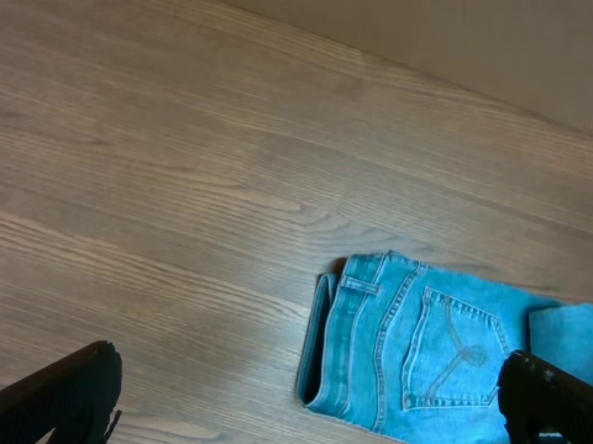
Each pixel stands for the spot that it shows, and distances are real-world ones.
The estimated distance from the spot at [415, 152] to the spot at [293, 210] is 196 millimetres.
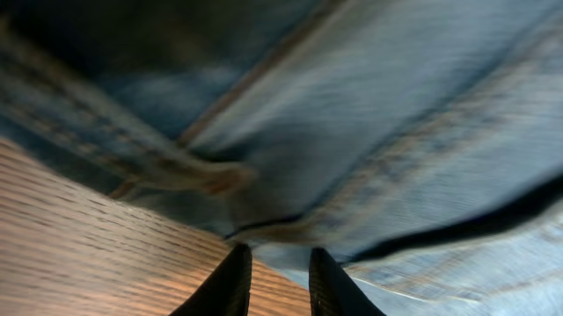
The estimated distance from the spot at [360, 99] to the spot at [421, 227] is 72 millimetres.
